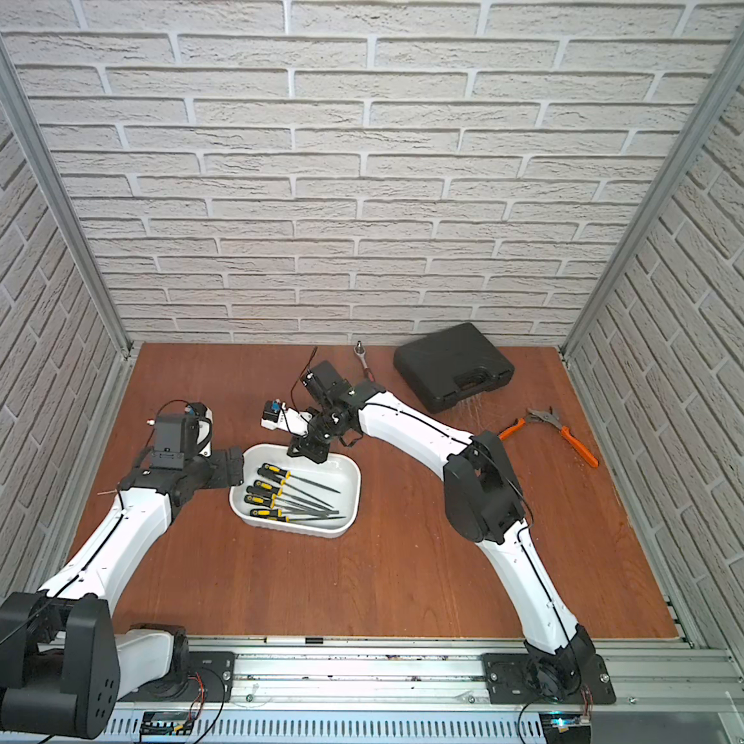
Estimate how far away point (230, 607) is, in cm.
82.5
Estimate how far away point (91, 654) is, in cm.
40.8
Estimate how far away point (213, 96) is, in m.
0.812
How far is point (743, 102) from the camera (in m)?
0.760
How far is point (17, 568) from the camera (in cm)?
85.1
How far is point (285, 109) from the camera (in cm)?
82.6
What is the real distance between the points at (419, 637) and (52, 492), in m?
0.768
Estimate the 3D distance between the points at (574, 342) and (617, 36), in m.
0.679
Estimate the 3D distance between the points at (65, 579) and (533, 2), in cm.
99.8
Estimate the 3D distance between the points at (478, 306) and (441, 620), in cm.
73.9
